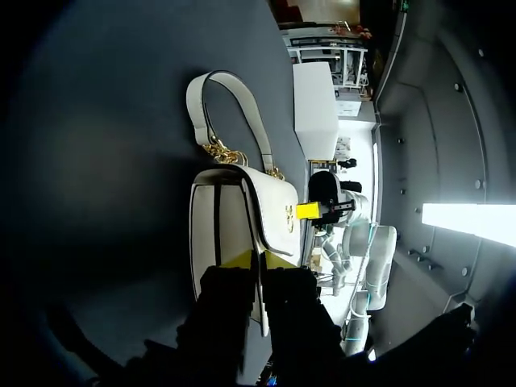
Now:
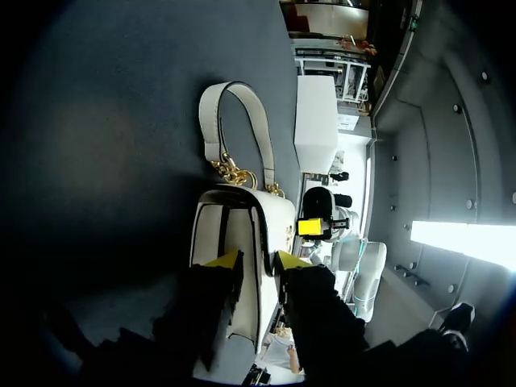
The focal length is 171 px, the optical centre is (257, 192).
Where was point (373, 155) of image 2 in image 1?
[379, 139]
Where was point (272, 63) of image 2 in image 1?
[262, 53]
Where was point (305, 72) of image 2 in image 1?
[303, 61]
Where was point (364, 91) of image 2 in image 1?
[364, 76]
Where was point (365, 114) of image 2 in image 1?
[367, 98]
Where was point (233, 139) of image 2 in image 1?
[226, 127]
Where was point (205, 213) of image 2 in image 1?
[198, 193]
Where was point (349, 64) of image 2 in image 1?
[346, 49]
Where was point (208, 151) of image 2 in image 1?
[198, 135]
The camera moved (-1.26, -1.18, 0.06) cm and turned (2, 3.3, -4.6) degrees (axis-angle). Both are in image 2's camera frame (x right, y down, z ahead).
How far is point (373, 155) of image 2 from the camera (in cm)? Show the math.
Same point in image 1: (379, 139)
Lens distortion: too large to triangulate
Depth by eye ≈ 427.6 cm
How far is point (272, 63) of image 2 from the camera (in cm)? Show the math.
Same point in image 1: (262, 53)
Lens distortion: too large to triangulate
Depth by eye ≈ 25.8 cm
